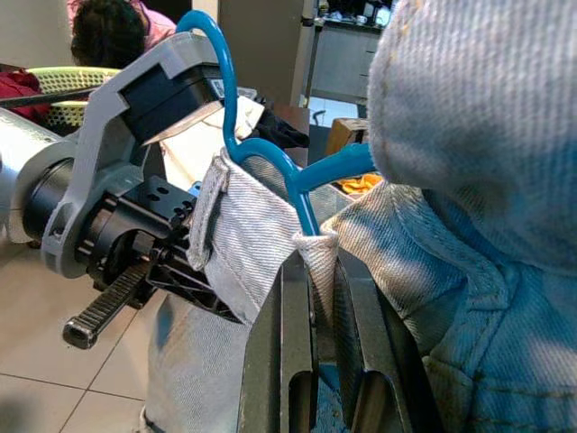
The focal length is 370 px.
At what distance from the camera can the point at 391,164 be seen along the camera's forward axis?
0.072m

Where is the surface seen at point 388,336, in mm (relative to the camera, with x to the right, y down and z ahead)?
(20, 25, 72)

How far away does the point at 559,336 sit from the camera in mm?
83

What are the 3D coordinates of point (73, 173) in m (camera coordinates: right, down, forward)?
(-0.090, -0.015, 0.150)

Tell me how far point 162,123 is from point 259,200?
58mm

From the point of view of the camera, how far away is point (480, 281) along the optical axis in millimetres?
100

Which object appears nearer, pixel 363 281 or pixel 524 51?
pixel 524 51

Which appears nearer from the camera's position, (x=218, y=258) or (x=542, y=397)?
(x=542, y=397)

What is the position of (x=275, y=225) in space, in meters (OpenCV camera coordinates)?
(-0.004, 0.005, 0.110)

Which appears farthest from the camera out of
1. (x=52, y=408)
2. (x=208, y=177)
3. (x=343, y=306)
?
(x=52, y=408)

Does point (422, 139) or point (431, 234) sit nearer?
point (422, 139)

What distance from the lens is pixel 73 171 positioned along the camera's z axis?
0.491 ft

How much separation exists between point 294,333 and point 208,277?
77mm

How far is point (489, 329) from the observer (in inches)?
3.58

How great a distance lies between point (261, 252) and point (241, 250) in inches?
0.45

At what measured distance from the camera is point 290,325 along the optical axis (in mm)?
74

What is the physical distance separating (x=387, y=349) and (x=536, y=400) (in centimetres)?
4.8

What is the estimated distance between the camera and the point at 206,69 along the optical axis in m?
0.135

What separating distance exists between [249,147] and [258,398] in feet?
0.241

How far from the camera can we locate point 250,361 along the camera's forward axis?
70 mm

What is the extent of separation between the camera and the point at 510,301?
0.096 metres

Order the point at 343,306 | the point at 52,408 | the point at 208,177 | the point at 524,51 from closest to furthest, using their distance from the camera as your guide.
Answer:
the point at 524,51 < the point at 343,306 < the point at 208,177 < the point at 52,408
